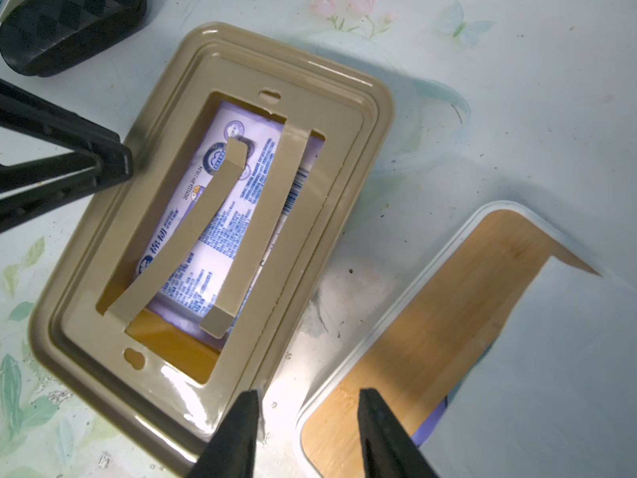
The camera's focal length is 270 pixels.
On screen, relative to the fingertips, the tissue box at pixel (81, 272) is higher.
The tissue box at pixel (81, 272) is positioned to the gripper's left.
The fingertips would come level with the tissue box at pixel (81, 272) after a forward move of 8.8 cm.
